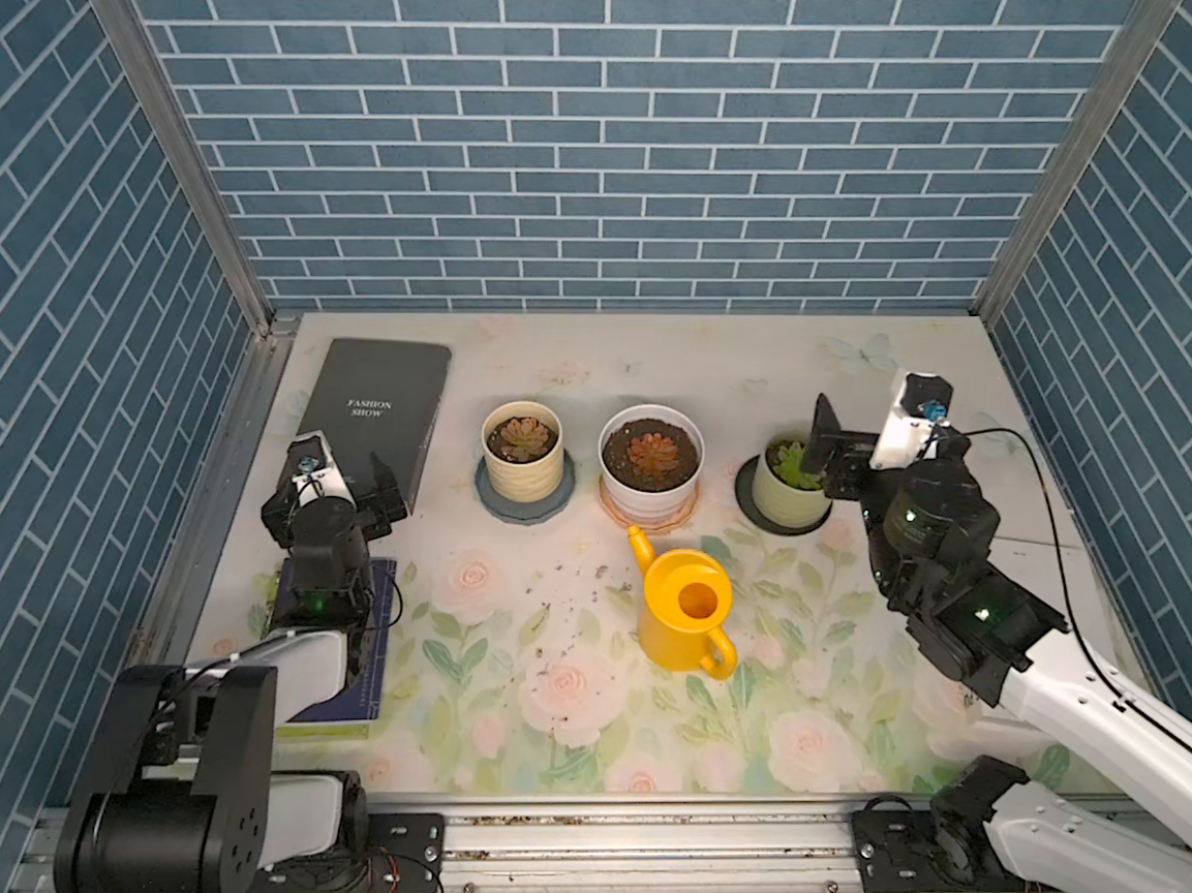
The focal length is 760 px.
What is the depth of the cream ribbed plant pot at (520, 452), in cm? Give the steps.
Actual span ≈ 13.4 cm
Opposite edges: (520, 401), (520, 504)
Span in the image = 504 - 401 = 103 px
Depth = focal length × actual span / span in the image = 760 × 13.4 / 103 = 98.9 cm
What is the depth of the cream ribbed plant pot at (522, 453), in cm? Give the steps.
Actual span ≈ 10.0 cm
Opposite edges: (485, 453), (560, 453)
Span in the image = 560 - 485 = 75 px
Depth = focal length × actual span / span in the image = 760 × 10.0 / 75 = 101.3 cm
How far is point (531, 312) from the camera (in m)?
1.27
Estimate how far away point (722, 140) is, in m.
1.03
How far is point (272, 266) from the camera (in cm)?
119.8
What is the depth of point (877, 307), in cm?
127.7
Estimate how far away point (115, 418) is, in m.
0.89
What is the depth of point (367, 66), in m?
0.95
